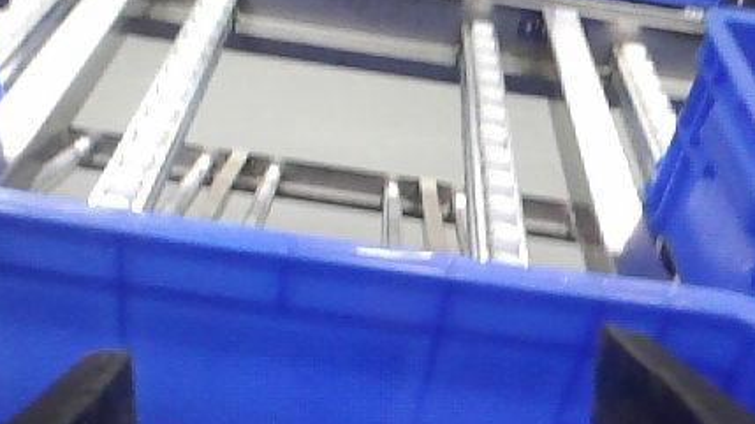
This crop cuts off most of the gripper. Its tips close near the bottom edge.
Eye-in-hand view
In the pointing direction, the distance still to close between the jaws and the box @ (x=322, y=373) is 0.23 m.
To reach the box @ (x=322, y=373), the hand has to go left.
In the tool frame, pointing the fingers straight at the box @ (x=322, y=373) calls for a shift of 0.01 m to the left and 0.15 m down.
